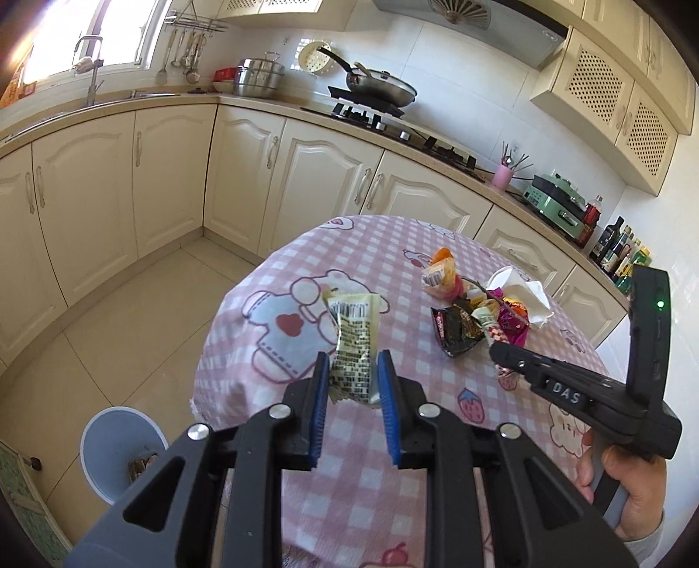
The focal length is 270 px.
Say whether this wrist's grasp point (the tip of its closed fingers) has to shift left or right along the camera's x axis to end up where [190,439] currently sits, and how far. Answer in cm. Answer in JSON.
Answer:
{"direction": "left", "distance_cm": 4.7}

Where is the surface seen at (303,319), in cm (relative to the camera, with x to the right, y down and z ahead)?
(-3.6, 2.0, 19.8)

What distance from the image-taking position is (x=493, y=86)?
0.925 meters

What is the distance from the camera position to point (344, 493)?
0.114m

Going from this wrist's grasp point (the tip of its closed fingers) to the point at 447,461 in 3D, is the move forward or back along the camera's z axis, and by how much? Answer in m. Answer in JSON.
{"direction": "back", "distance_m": 0.074}

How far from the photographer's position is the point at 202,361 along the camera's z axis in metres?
0.278

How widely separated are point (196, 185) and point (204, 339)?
0.760 m

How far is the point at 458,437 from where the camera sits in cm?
6.5

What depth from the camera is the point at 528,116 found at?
93.4 cm

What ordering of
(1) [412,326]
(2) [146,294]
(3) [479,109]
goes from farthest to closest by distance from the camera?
(3) [479,109]
(2) [146,294]
(1) [412,326]

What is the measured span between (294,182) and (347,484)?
1.054 meters

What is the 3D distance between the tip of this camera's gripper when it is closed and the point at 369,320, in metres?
0.023

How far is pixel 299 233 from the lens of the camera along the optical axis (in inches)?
43.74

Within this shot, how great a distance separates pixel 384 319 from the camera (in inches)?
9.04

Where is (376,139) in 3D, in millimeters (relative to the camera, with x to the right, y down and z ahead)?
(81, -515, 799)

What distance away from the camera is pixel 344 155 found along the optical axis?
0.873 metres

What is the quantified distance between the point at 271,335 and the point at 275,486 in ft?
0.424

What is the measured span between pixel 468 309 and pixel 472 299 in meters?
0.018

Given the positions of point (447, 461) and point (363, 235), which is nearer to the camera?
point (447, 461)

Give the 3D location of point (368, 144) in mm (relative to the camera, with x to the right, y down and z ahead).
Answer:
(57, -506, 822)

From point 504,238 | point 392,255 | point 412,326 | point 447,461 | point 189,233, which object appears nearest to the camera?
point 447,461

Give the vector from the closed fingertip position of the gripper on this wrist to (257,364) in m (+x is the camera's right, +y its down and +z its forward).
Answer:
(-0.060, 0.011, 0.029)

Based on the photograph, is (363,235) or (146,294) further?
(146,294)

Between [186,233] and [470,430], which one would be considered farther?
[186,233]

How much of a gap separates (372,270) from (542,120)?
4.705ft

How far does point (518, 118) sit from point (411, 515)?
5.103 feet

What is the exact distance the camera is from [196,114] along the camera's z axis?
82.4cm
